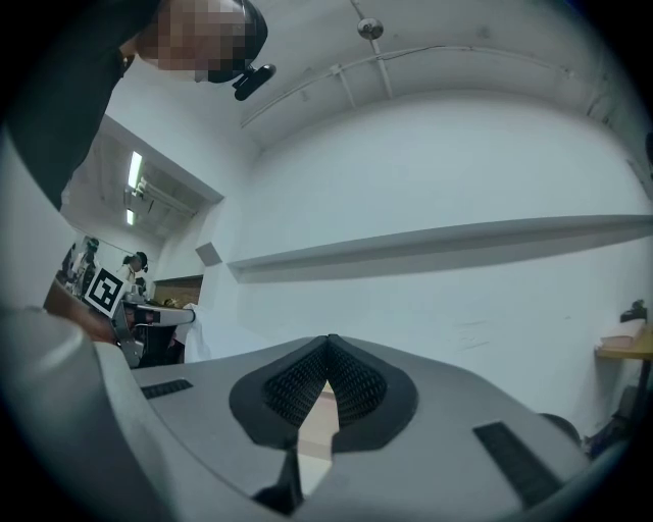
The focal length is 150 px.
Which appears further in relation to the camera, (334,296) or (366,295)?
(334,296)

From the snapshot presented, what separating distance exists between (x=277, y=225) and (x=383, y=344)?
974 millimetres

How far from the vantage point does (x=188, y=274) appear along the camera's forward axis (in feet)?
5.662

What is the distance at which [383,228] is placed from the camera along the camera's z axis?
0.691m

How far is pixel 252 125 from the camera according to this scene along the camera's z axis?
142.5 centimetres

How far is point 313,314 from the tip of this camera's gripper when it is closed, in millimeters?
819

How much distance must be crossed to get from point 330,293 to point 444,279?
0.602 metres

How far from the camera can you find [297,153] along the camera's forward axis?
1309 millimetres

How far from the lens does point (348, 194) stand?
0.852 m

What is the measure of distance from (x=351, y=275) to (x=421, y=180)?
63.6 centimetres

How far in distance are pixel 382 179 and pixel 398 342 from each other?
0.849m

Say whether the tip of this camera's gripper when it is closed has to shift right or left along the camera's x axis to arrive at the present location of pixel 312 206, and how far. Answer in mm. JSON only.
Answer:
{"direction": "left", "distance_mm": 84}

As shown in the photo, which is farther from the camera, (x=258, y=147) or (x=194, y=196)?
(x=194, y=196)

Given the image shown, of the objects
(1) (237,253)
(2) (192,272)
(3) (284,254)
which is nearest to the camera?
(3) (284,254)

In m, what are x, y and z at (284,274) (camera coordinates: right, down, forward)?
(-0.307, 0.101, 1.079)

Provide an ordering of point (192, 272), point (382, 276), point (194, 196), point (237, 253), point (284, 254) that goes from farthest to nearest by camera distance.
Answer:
point (194, 196) → point (192, 272) → point (237, 253) → point (284, 254) → point (382, 276)

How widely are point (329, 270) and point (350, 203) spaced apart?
412mm

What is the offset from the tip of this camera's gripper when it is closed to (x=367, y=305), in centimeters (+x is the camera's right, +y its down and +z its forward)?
(21.5, 17.6, 65.5)

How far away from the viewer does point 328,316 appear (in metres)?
0.835

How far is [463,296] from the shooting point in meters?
0.567

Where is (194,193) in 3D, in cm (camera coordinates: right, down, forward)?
(-271.6, -138.5, 243.6)

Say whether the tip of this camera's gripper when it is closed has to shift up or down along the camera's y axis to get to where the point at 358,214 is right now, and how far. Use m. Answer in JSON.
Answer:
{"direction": "up", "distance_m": 0.293}

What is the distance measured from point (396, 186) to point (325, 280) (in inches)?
26.10

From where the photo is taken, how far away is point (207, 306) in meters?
1.120

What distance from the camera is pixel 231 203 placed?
51.53 inches

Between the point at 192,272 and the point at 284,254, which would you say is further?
the point at 192,272

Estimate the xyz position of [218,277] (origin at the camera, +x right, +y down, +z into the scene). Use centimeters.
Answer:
(-92.1, 14.6, 115.6)
